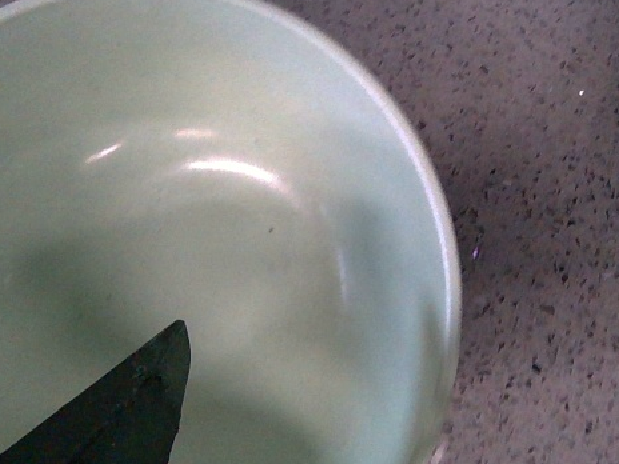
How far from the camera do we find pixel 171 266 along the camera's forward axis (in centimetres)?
15.7

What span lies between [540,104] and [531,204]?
3.0 centimetres

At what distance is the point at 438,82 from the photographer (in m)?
0.154

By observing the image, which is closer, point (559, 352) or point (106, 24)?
point (106, 24)

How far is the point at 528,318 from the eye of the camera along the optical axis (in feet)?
0.479

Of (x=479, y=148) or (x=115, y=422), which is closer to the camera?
(x=115, y=422)

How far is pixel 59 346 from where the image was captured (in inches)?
6.26

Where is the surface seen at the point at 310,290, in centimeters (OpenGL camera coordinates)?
(0.0, -1.6, -15.2)

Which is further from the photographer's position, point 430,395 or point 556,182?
point 556,182

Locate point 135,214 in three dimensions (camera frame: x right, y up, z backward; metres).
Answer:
(-0.051, 0.005, -0.159)

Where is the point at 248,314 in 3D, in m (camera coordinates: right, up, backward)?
(-0.017, -0.023, -0.154)

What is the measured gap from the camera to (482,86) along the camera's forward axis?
0.152m

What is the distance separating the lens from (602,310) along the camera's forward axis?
0.144 m

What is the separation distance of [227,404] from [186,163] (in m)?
0.070

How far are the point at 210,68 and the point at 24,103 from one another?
42mm

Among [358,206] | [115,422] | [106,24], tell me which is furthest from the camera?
[358,206]

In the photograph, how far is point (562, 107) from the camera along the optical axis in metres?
0.149

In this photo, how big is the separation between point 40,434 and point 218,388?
8.3cm

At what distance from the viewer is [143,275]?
0.158m

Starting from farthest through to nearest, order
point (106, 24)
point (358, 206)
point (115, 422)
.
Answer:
1. point (358, 206)
2. point (106, 24)
3. point (115, 422)

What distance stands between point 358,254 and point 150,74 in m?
0.072

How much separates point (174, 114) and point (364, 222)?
0.059m

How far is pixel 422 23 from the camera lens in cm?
15.6
